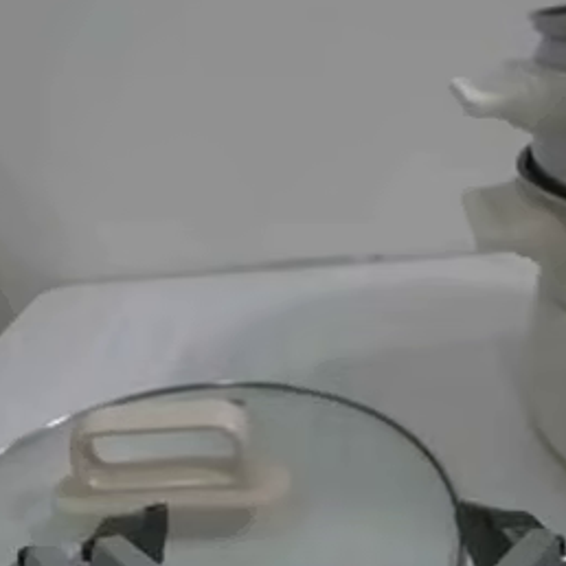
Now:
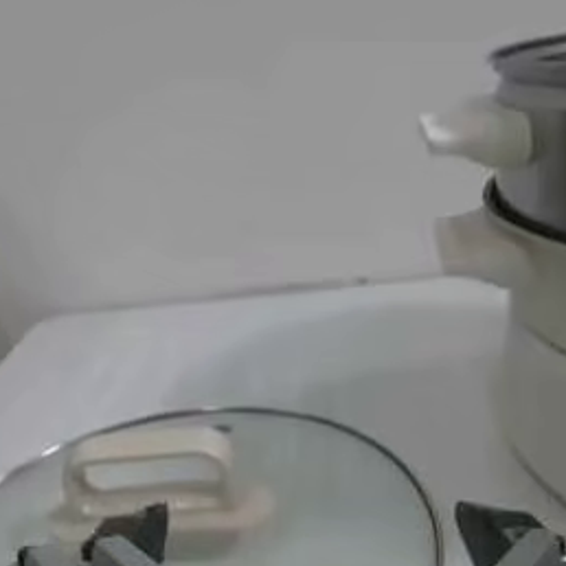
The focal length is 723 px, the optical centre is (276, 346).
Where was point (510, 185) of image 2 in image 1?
[548, 153]
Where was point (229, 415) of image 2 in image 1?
[243, 390]
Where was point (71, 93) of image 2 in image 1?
[81, 53]
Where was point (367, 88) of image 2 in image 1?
[389, 57]
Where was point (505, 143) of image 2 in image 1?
[550, 104]
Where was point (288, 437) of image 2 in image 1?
[302, 414]
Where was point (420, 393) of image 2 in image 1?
[438, 373]
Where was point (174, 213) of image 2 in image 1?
[185, 182]
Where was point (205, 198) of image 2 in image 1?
[217, 167]
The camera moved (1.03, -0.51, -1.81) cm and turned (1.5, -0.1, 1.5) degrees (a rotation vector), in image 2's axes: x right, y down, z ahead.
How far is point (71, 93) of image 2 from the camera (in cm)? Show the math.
Match in image 1: (81, 53)
Lens distortion: small
Without the rotation = (81, 53) rotated by (-1.5, 0.1, -1.5) degrees = (77, 80)
Parallax in y = 80 - 93 = -13 px
Pixels from centre = 80 - 346 = -266 px
Depth = (focal length × move down - pixels from centre × move ahead) / parallax = (723 × (-0.51) - (-266) × (-1.81)) / (-13) = (-368.73 - 481.46) / (-13) = -850.19 / (-13) = 65.4 cm
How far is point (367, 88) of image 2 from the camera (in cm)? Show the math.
Match in image 1: (389, 57)
Lens distortion: small
Without the rotation = (389, 57) rotated by (-1.5, 0.1, -1.5) degrees = (382, 76)
Parallax in x = 382 - 367 = 15 px
Pixels from centre = 382 - 276 = 106 px
Depth = (focal length × move right - pixels from centre × move ahead) / parallax = (723 × 1.03 - 106 × (-1.81)) / 15 = (744.69 - (-191.86)) / 15 = 936.55 / 15 = 62.4 cm
